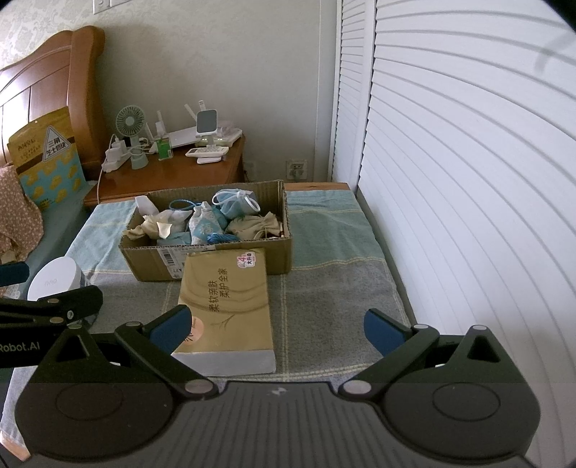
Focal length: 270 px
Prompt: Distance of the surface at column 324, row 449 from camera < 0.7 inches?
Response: No

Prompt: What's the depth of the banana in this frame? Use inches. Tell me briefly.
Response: I can't find the banana in this picture.

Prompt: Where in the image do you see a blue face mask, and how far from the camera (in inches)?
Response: column 234, row 201, 14.0 inches

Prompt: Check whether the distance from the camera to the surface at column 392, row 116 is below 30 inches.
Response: Yes

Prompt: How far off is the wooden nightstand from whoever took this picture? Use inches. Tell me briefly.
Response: The estimated depth of the wooden nightstand from the camera is 28.3 inches.

